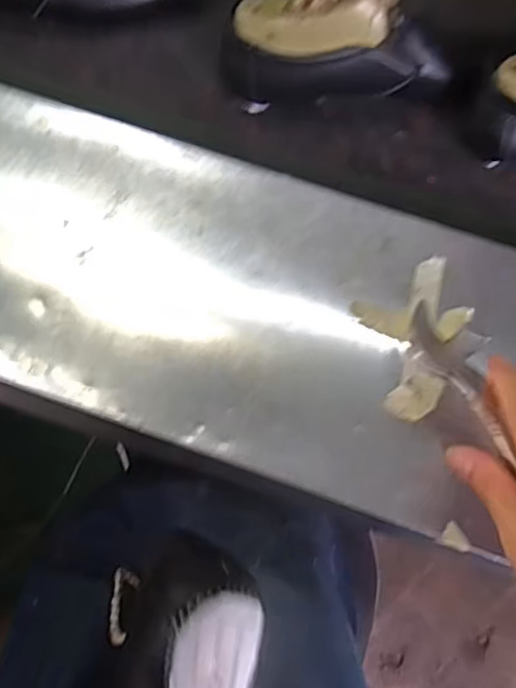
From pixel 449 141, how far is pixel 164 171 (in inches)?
10.25

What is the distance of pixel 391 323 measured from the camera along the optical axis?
1.465ft

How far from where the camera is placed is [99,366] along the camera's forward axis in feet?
1.436

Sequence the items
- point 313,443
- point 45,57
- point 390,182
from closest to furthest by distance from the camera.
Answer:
point 313,443, point 390,182, point 45,57

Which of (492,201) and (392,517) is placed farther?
(492,201)

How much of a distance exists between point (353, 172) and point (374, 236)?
3.36 inches

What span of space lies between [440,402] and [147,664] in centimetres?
24.6

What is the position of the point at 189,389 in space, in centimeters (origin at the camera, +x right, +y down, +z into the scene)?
(-4.7, 3.0, 43.4)

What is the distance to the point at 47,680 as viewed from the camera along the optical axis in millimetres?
518

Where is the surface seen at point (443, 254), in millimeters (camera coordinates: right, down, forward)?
(141, -70, 465)

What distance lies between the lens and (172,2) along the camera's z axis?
0.570 metres

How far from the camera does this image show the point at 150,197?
485mm

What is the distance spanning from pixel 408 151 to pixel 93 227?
0.280 metres

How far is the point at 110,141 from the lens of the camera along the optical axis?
0.502 metres

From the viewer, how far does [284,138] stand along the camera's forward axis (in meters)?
0.542

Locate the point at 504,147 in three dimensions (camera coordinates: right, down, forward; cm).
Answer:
(20.8, -16.7, 50.9)

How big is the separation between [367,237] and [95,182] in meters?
0.219

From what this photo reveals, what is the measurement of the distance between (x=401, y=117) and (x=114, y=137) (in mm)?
259

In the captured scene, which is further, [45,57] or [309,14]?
[45,57]

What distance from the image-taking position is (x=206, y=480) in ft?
1.800

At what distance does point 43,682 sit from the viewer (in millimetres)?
519

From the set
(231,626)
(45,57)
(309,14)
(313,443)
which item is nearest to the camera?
(231,626)

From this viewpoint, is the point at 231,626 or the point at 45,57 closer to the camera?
the point at 231,626
